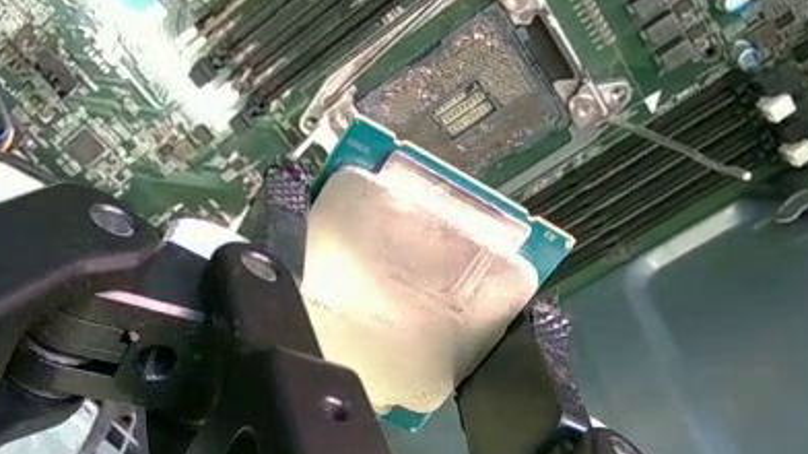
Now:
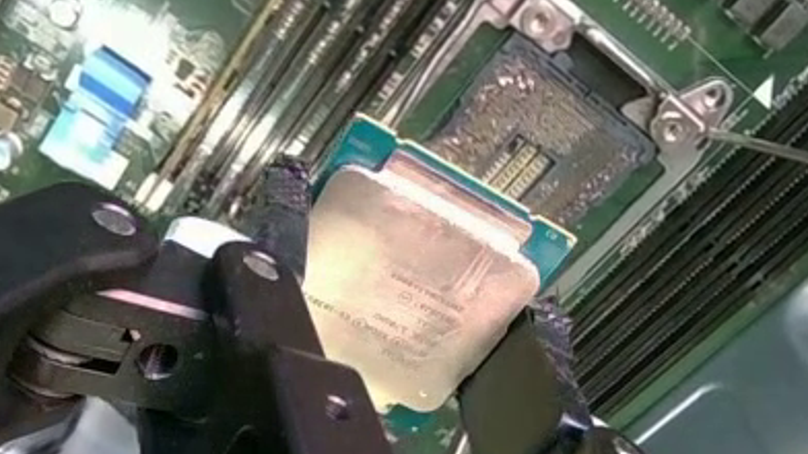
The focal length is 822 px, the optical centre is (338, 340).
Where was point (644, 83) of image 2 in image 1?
[574, 67]
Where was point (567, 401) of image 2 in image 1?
on the gripper
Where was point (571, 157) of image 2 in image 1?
[509, 109]
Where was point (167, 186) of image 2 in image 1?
[202, 40]
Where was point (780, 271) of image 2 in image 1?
[629, 238]
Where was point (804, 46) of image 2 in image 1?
[686, 74]
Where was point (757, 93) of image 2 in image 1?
[647, 100]
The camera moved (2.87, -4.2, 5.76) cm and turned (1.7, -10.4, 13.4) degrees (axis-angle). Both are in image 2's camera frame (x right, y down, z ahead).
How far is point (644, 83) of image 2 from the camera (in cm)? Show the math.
Same point in image 1: (574, 67)
Lens distortion: small
Without the rotation = (574, 67) rotated by (-1.7, 10.4, -13.4) degrees = (668, 10)
Parallax in y = 10 - 83 = -73 px
Pixels from centre = 10 - 340 = -330 px
Depth = (focal length · move down - pixels from centre · move ahead) / parallax = (822 · (-4.2) - (-330) · 5.76) / (-73) = (-3452.4 - (-1900.8)) / (-73) = -1551.6 / (-73) = 21.3 cm
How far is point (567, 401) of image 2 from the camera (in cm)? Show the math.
Same point in image 1: it moves with the camera, so can't triangulate
Depth by eye ≈ 13.1 cm
